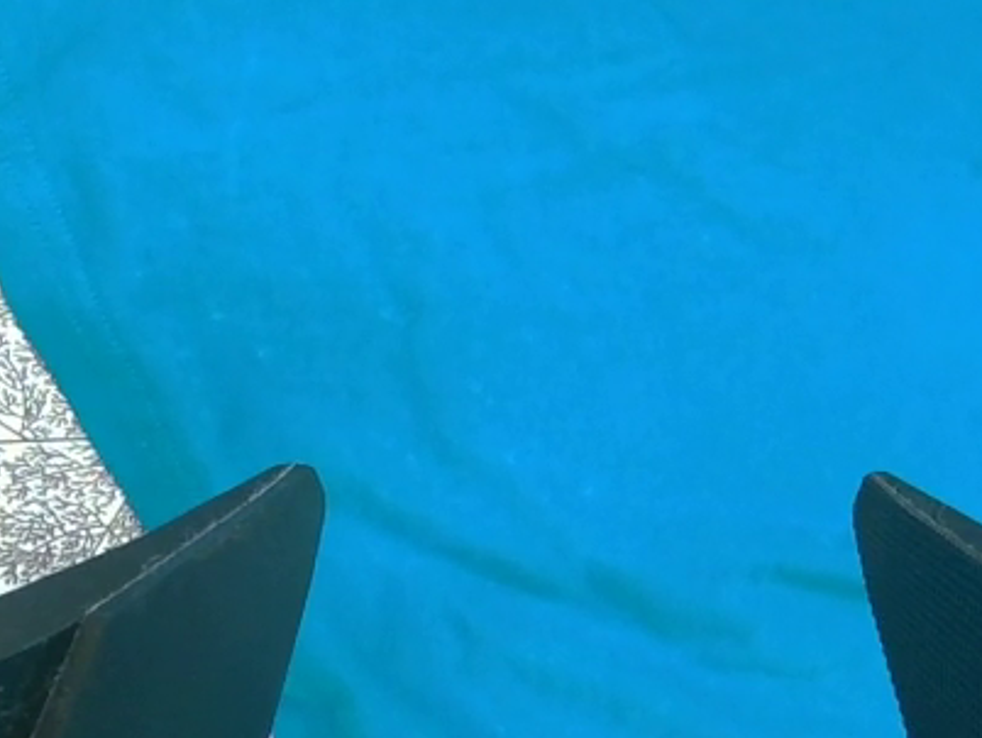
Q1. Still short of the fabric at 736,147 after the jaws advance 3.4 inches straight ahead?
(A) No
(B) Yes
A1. (B) Yes

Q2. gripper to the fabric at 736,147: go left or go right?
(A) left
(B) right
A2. (B) right

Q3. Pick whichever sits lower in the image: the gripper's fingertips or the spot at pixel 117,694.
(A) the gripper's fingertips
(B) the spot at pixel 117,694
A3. (B) the spot at pixel 117,694

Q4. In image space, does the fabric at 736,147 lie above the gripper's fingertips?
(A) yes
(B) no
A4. (A) yes

